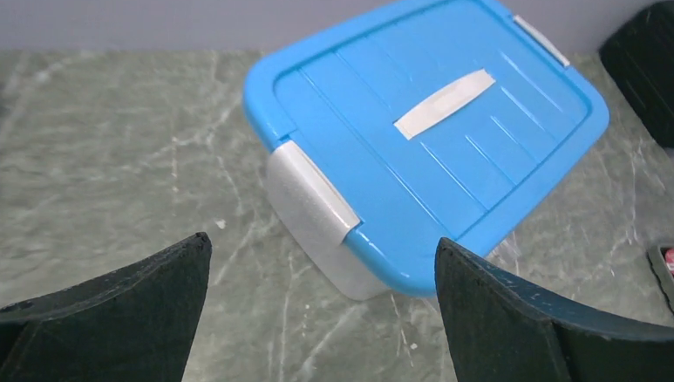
Q: Please tell me the depth of point (461, 196) as seen from the camera.
A: Around 29.9 cm
Q: point (280, 158) further from lens than point (45, 273)
A: No
Q: What is the depth value of point (213, 106)?
A: Around 50.2 cm
Q: How far is point (461, 196) to the glossy ribbed blue-lidded bin seen at (423, 118)?
A: Around 7.8 cm
